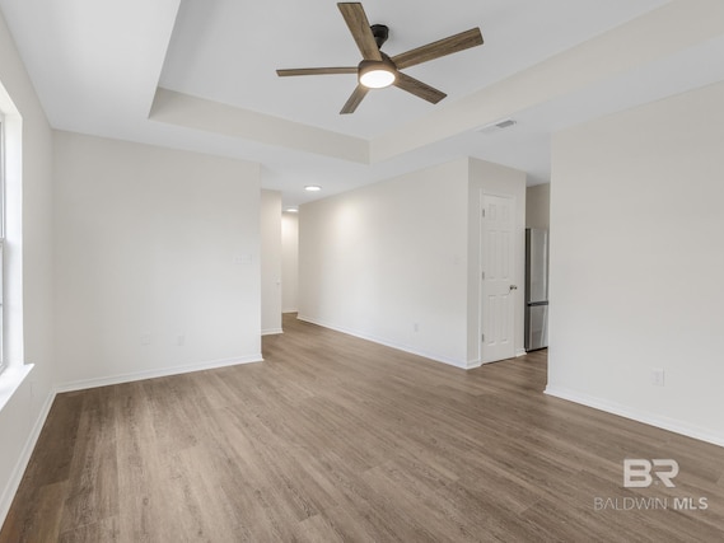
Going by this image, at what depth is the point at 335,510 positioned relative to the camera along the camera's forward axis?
185 cm

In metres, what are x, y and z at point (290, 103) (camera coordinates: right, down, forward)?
(-0.68, -1.58, 3.41)

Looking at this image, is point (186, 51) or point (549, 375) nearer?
point (186, 51)

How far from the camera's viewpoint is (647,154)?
2.96 m

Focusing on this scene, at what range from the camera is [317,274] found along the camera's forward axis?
7193 mm

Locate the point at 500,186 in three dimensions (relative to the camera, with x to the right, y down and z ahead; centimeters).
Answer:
(172, -106, 465)

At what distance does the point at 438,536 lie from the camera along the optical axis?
1.71 metres

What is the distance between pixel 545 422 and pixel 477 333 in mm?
1602

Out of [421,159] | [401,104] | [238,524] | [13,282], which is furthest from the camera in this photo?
[421,159]

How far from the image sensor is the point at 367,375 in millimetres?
4043

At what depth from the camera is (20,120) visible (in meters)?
2.18

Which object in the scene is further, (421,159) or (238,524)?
(421,159)

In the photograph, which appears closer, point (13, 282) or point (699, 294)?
point (13, 282)

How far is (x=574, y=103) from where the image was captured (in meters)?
2.87

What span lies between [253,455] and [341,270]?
436 centimetres

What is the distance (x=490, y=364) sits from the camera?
4558mm

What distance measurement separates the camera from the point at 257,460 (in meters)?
2.28

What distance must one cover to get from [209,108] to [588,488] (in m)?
4.01

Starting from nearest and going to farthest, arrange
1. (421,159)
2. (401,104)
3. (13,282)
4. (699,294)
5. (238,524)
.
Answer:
(238,524), (13,282), (699,294), (401,104), (421,159)

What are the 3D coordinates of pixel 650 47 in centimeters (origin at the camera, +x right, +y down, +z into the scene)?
(173, -135, 229)

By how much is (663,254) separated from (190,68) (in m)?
3.88

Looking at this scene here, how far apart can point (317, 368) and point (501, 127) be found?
3158 mm

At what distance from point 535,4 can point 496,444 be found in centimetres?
278
